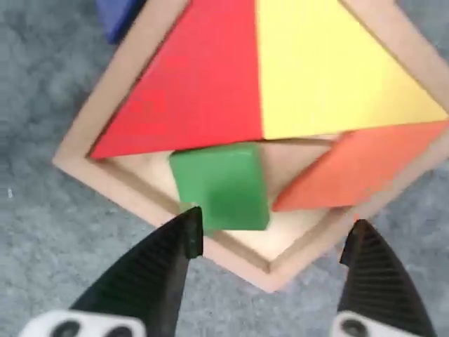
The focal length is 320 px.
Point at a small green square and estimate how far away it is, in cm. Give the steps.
Pixel: (221, 185)
Edges: (179, 196), (266, 184)
Apparent span = √((266 − 179)² + (196 − 184)²) = 88 px
Physical span ≈ 3.8 cm
Distance from the camera = focal length × physical span ÷ apparent span = 320 × 3.8 ÷ 88 = 13.8 cm
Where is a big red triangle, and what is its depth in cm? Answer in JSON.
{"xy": [197, 92], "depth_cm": 11.8}
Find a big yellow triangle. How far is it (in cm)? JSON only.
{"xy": [330, 78], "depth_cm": 11.5}
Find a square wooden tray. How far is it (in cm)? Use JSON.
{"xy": [113, 184], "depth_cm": 13.9}
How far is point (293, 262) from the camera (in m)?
0.159
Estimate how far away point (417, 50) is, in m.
0.111
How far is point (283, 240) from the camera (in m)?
0.158
